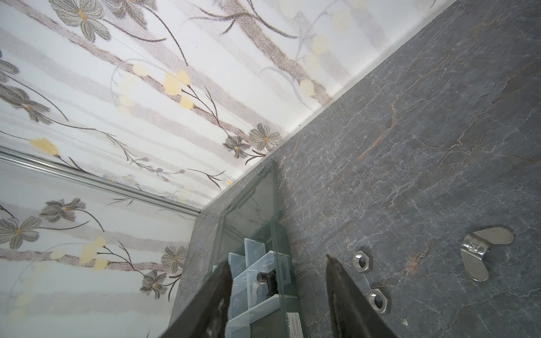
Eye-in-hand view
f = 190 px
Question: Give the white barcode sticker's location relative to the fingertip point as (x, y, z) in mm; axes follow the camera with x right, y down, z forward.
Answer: (25, 169, 192)

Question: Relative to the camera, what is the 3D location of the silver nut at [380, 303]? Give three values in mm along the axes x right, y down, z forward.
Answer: (126, 163, 235)

